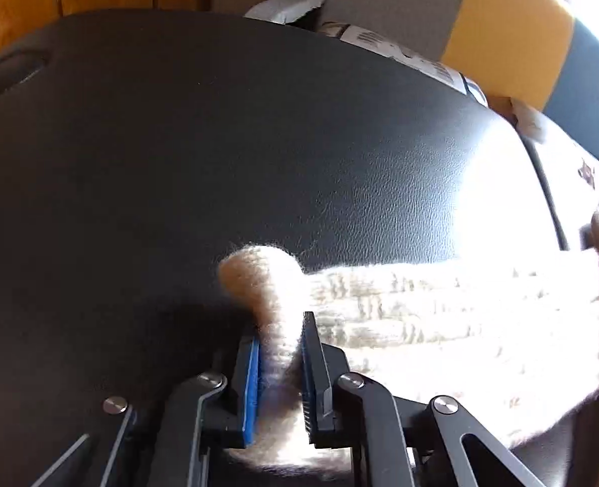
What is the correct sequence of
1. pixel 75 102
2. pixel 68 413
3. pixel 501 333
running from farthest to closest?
pixel 75 102
pixel 501 333
pixel 68 413

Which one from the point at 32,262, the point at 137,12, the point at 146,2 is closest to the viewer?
the point at 32,262

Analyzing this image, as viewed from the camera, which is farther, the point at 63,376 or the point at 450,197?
the point at 450,197

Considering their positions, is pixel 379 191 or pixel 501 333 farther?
pixel 379 191

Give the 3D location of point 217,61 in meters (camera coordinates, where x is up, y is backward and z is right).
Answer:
(0.179, -0.258, -0.078)

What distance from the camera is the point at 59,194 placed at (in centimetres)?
14.3

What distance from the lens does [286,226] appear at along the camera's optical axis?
0.163 metres

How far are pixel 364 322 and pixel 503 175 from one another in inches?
9.05

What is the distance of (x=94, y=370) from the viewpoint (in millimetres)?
101

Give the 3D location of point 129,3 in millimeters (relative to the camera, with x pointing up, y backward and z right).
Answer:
(662, -559, -456)

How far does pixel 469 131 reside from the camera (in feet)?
0.934

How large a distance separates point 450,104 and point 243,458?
0.390 metres

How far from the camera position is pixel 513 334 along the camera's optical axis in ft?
0.492

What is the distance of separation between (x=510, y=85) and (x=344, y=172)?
85.8 centimetres

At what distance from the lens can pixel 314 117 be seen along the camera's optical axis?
0.227m

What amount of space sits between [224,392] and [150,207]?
114 millimetres

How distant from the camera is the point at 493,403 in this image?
0.125 meters

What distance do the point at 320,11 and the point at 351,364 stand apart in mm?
903

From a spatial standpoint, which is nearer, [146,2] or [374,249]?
[374,249]

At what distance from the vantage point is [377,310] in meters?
0.142

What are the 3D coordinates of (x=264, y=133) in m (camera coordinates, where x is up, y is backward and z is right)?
(0.076, -0.204, -0.024)

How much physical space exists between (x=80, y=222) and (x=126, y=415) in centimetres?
12.1

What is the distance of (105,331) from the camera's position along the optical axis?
0.367 ft
